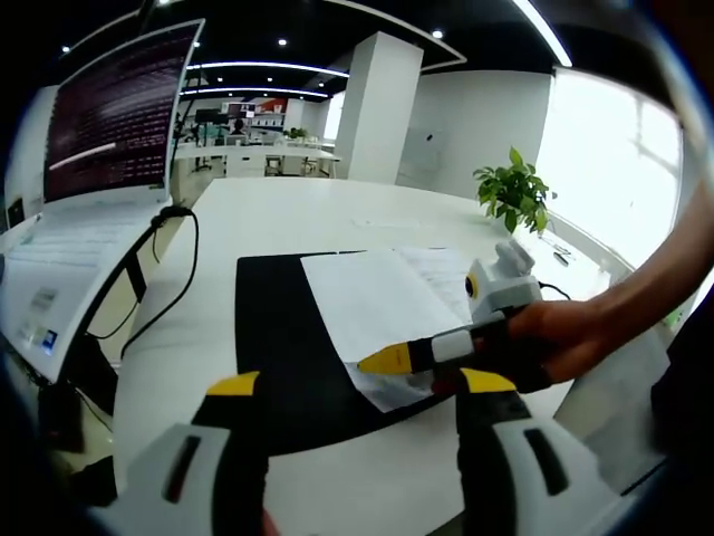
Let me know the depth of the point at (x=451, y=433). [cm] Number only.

17.8

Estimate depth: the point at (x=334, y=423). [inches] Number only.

7.0

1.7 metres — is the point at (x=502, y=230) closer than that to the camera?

yep

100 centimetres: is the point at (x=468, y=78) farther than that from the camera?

yep

